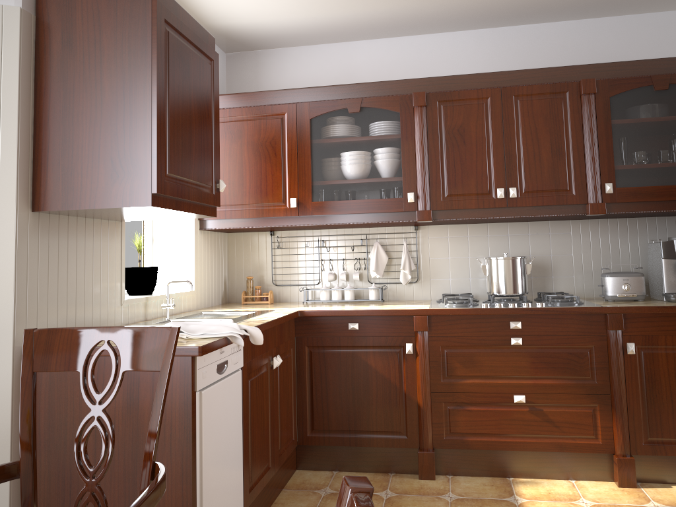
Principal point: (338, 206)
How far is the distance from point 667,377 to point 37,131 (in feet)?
9.31

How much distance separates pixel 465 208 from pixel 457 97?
1.94 feet

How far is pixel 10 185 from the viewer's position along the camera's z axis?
190cm

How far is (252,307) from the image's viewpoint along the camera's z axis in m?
3.28

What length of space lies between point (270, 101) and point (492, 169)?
128cm

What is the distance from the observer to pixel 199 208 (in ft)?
7.44

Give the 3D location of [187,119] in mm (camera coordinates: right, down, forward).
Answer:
(-554, -323, 2152)

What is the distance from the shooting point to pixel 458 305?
2952mm

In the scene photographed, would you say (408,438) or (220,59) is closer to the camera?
(408,438)

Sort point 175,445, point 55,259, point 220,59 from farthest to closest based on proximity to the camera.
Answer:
point 220,59 → point 55,259 → point 175,445

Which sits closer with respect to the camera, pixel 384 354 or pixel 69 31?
pixel 69 31

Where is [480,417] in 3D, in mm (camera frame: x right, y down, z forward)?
(691, 1019, 2823)

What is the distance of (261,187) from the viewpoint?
10.7 feet

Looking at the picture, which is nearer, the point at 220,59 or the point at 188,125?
the point at 188,125

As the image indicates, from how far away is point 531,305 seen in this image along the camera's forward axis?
2.86m

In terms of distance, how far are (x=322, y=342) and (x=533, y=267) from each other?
1.32 metres

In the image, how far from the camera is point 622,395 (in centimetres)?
269

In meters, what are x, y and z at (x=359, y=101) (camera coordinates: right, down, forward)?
(0.12, -0.57, 3.18)

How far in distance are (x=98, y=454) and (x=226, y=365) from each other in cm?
48

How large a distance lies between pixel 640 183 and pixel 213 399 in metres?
2.27

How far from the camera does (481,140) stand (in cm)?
305

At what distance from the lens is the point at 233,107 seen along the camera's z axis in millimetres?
3337

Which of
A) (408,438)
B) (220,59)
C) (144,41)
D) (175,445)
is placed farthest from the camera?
(220,59)
